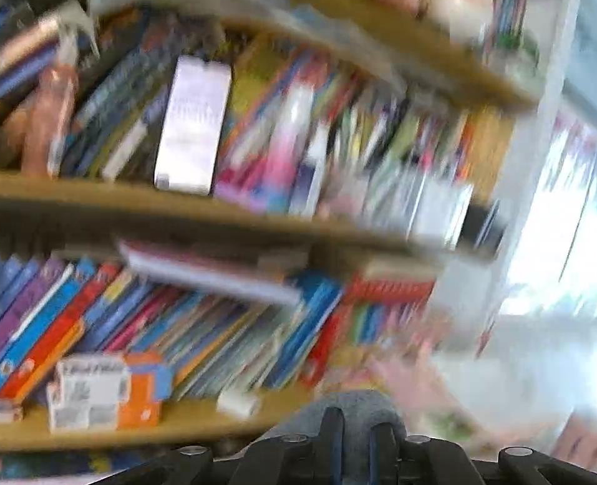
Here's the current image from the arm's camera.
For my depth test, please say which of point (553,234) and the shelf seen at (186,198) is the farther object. point (553,234)
